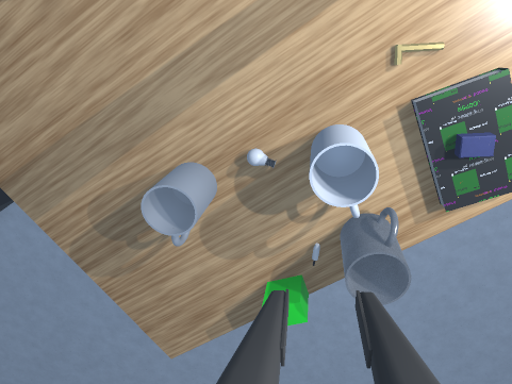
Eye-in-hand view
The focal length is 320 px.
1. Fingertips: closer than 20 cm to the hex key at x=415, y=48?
no
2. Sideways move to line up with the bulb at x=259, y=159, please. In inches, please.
left 3.0 in
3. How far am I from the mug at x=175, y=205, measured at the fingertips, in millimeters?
401 mm
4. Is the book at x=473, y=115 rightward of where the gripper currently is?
yes
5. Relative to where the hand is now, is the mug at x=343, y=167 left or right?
right
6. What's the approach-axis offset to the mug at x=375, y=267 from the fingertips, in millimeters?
313 mm
